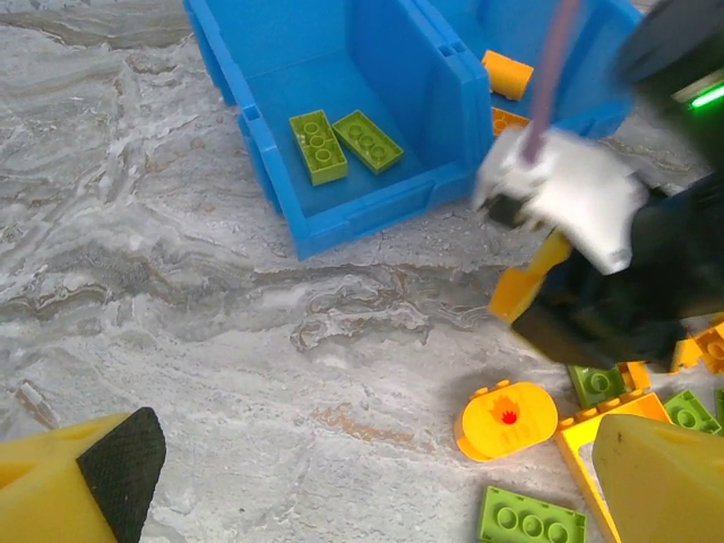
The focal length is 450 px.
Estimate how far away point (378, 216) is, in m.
0.334
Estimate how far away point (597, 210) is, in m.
0.202
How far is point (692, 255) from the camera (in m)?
0.178
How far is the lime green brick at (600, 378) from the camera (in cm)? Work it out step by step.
True size ≈ 3.5 cm
Edges: (574, 388), (620, 372)
Size in the image = √((620 - 574)² + (388 - 372)²) = 49 px
Distance = focal length · true size / size in the image = 450 · 3.5 / 49 = 32.1 cm
